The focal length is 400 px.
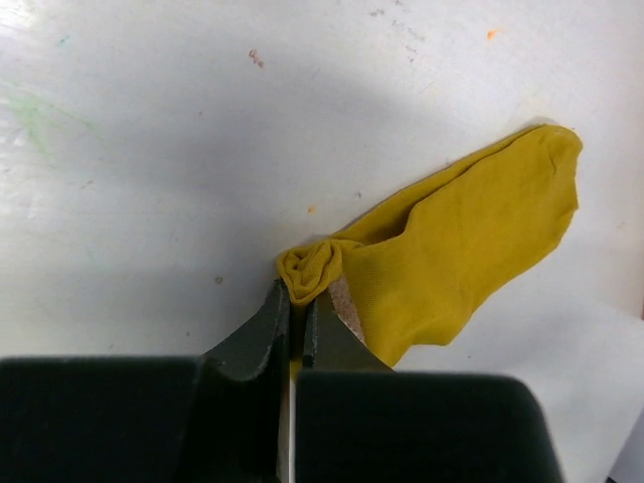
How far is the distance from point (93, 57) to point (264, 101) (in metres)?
0.05

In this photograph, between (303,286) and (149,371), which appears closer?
(149,371)

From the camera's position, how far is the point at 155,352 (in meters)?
0.14

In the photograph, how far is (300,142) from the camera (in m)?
0.14

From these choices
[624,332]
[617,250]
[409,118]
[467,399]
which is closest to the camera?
[467,399]

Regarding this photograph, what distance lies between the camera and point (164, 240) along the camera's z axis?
12.8cm

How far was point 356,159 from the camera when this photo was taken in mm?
154

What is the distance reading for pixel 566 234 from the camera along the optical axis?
256mm

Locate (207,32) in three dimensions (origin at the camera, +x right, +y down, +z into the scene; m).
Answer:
(-0.033, -0.061, 0.114)

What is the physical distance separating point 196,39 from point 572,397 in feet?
1.39

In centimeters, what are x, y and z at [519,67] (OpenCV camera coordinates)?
(9.3, -8.2, 18.2)

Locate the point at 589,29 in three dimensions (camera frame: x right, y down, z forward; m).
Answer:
(0.136, -0.108, 0.197)

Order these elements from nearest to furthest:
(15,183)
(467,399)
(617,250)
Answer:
(467,399) < (15,183) < (617,250)

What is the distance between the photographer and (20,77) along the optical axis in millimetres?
97

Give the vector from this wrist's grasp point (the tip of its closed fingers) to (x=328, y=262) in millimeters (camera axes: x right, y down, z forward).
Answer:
(9, -11, 3)

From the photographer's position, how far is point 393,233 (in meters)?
0.18

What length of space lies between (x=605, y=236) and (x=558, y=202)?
9.3 centimetres

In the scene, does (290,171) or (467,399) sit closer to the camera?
(467,399)

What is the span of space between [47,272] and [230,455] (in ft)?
0.32

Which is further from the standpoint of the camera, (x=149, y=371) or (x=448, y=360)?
(x=448, y=360)

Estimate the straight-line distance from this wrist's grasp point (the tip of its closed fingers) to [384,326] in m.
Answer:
0.05

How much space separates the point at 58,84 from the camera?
101mm

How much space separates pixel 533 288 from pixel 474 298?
7.0 cm

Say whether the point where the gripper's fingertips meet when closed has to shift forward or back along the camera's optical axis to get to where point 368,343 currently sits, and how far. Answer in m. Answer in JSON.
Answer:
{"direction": "forward", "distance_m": 0.029}

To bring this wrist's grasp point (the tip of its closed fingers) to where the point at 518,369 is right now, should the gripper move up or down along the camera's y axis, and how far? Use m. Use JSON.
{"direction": "down", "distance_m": 0.075}

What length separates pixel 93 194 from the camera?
0.11 meters

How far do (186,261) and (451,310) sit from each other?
0.13m
